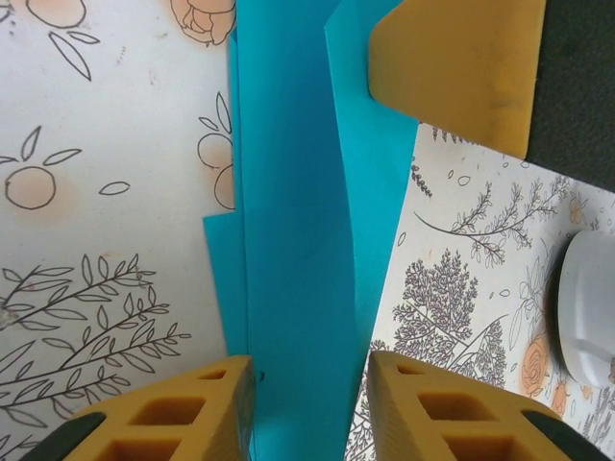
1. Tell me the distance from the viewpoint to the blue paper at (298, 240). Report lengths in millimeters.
roughly 96 mm
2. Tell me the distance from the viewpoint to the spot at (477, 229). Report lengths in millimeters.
roughly 159 mm
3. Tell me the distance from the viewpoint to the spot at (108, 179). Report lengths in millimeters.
roughly 80 mm
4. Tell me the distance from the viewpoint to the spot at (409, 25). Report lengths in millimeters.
roughly 71 mm
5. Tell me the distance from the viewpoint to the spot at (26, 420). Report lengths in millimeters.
roughly 73 mm
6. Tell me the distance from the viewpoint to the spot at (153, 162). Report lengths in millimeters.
roughly 85 mm
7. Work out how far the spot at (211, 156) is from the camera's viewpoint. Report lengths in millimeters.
roughly 93 mm
